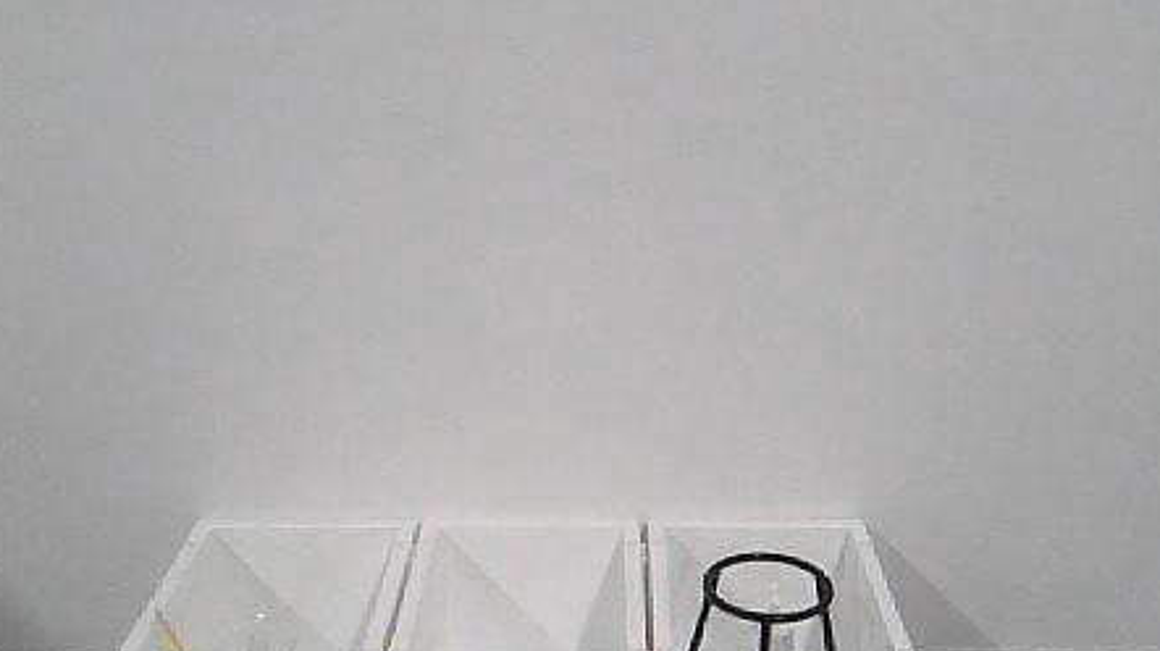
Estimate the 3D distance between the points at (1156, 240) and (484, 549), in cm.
49.6
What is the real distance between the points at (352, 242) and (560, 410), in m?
0.18
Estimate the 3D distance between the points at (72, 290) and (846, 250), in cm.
50.9
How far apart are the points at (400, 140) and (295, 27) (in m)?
0.09
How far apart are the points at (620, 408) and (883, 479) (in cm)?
19.0
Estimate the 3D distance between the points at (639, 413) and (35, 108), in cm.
42.6
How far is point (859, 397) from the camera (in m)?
0.88
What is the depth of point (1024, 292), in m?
0.85
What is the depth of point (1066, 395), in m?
0.88
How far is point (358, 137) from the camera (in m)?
0.81
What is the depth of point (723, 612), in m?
0.93
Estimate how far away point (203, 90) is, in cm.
79.9
